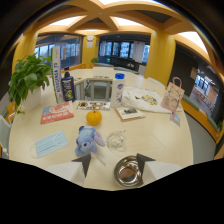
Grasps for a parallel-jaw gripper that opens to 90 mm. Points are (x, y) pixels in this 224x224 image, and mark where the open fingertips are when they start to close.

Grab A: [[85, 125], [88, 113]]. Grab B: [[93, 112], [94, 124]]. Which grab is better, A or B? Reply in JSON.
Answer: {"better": "B", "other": "slips"}

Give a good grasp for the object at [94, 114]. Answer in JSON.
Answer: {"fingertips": [[84, 117], [103, 117]]}

